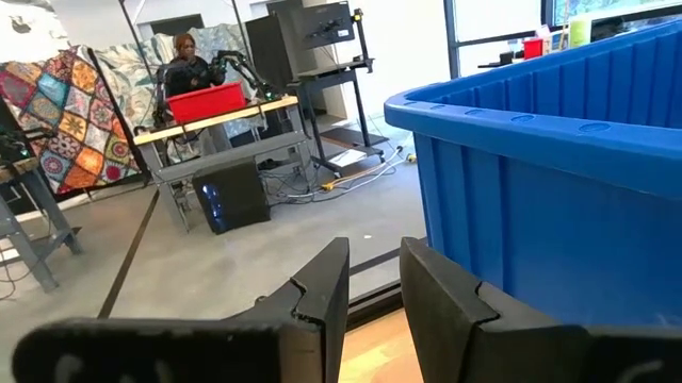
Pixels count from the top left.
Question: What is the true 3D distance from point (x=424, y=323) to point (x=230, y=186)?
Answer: 273.3 cm

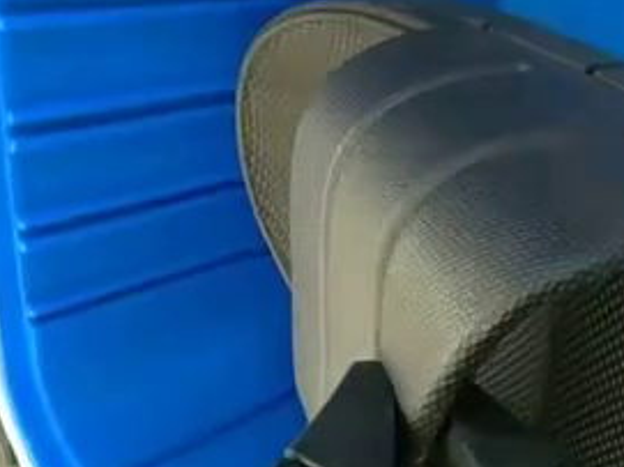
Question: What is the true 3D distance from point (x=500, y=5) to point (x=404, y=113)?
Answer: 16.2 cm

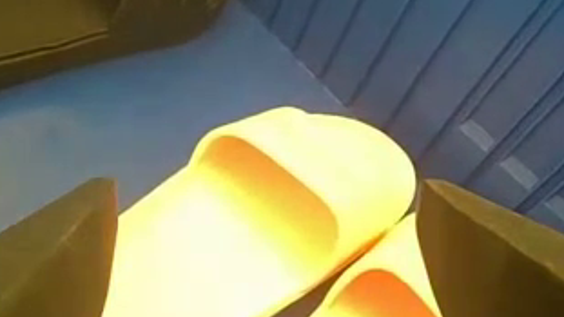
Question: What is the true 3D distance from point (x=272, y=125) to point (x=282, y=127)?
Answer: 0.5 cm

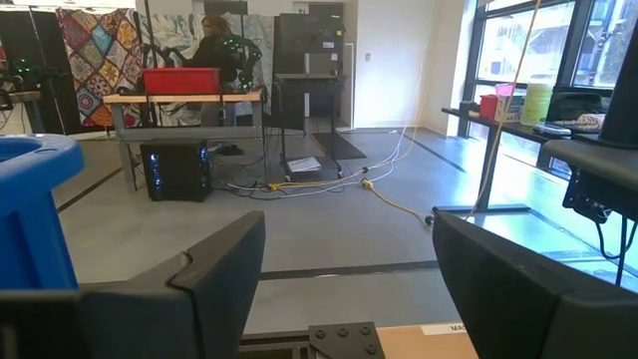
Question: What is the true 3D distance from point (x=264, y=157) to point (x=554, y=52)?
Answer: 352.5 cm

